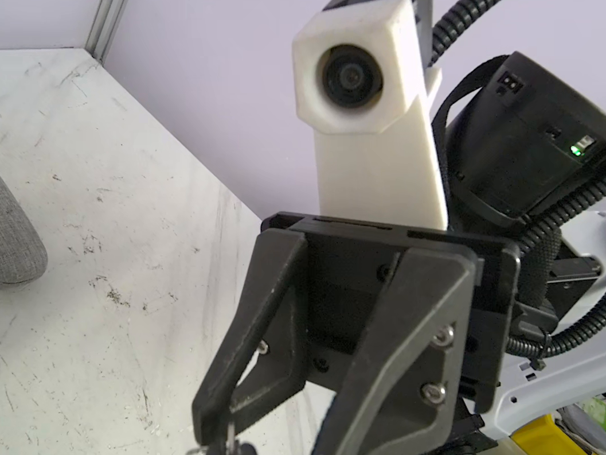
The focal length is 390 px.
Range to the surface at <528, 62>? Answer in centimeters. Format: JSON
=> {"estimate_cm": 19.4}
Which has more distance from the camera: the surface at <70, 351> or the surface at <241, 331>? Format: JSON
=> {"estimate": "surface at <70, 351>"}
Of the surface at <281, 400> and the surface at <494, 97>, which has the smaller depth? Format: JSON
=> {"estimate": "surface at <281, 400>"}
